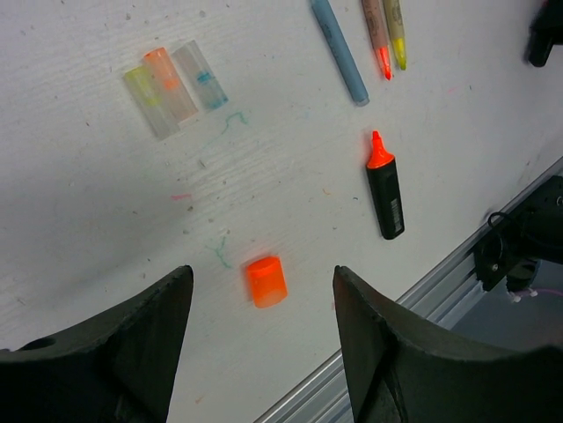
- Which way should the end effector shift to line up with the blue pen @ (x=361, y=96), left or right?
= right
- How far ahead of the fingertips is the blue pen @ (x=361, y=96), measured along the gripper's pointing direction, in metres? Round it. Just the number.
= 0.16
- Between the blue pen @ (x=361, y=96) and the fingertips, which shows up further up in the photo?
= the blue pen @ (x=361, y=96)
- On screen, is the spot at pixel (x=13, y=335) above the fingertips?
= no
